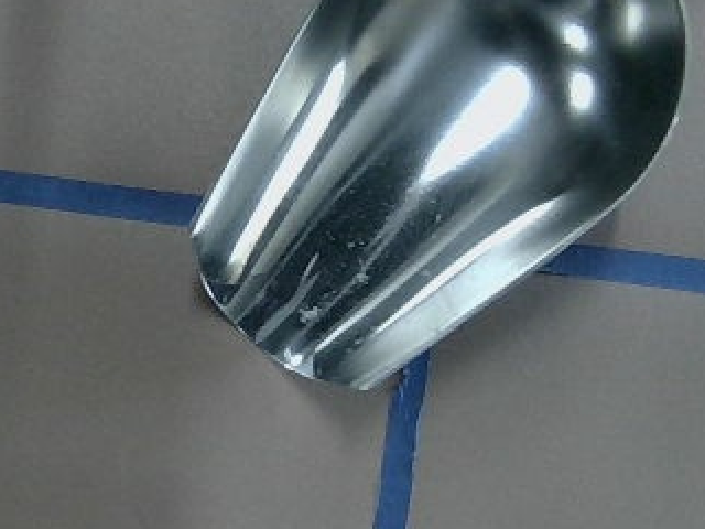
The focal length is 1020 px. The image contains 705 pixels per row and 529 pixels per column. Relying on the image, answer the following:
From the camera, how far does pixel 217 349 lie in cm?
31.0

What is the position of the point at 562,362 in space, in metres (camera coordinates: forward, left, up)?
(0.318, -0.063, -0.030)

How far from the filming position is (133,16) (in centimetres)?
31.2

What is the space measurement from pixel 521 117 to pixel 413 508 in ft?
0.393

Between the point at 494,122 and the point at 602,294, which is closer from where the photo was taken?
the point at 494,122

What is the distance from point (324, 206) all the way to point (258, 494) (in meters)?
0.091

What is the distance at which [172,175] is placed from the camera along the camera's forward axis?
1.022ft

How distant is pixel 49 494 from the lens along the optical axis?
1.000ft

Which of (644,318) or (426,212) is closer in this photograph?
(426,212)

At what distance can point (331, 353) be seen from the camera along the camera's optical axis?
0.300 m

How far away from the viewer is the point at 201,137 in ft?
1.026

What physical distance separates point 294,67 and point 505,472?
137 millimetres

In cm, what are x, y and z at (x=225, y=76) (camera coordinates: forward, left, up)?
(31.4, 3.9, 5.8)

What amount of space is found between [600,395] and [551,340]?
0.022 meters

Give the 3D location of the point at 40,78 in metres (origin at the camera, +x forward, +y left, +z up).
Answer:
(0.309, 0.096, 0.057)

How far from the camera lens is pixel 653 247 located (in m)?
0.321

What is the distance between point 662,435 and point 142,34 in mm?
200

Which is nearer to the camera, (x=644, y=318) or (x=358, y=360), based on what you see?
(x=358, y=360)

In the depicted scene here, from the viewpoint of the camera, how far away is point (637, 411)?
31.9 cm

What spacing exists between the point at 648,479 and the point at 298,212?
0.440ft

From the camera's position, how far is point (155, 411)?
308mm
